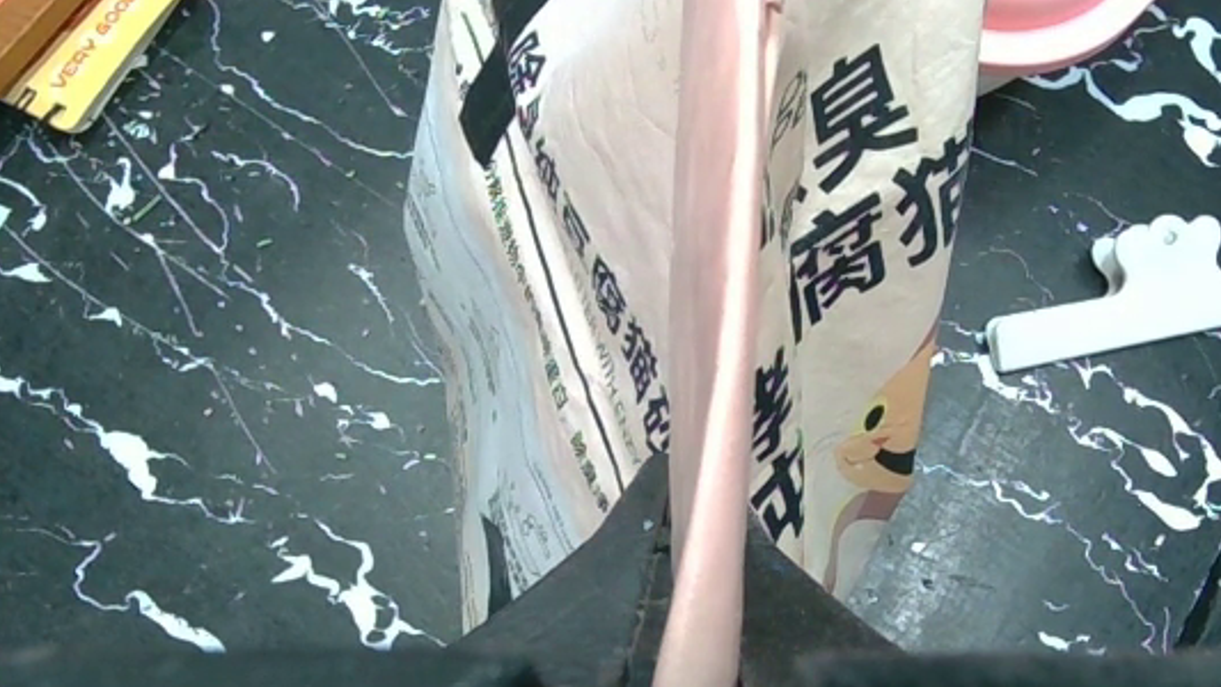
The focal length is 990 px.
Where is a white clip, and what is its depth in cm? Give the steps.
Pixel: (1169, 298)
Edges: (1149, 223), (1172, 335)
Apparent size = sqrt((1172 - 1149)^2 + (335 - 223)^2) = 114 px
True size ≈ 4.4 cm
Distance from the camera = focal length * true size / apparent size = 990 * 4.4 / 114 = 38.2 cm
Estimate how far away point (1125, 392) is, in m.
0.379
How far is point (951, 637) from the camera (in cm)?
34.9
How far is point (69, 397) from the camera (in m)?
0.343
